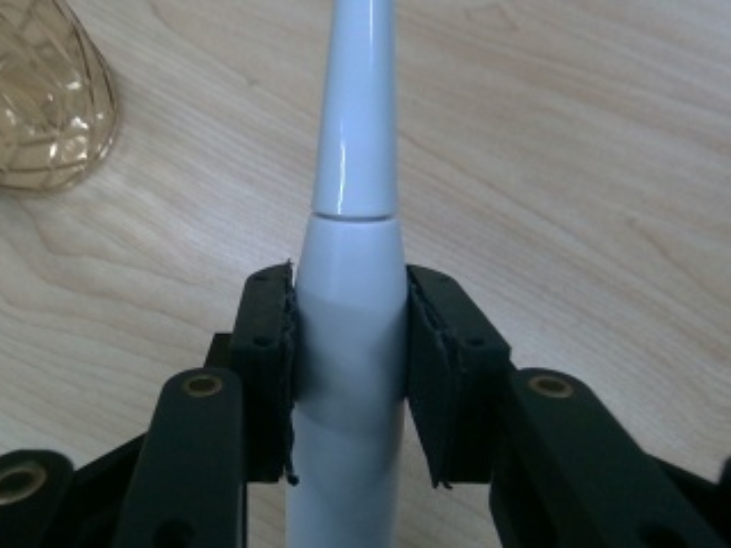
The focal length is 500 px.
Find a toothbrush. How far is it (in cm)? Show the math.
Position in the image: (352, 284)
Endpoints: (298, 272), (405, 276)
Size in the image = √((405 − 298)² + (276 − 272)²) = 107 px
Physical size ≈ 2.0 cm
Distance = focal length × physical size / size in the image = 500 × 2.0 / 107 = 9.3 cm
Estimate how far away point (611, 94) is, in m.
0.188
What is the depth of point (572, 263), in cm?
17.8
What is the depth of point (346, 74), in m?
0.085
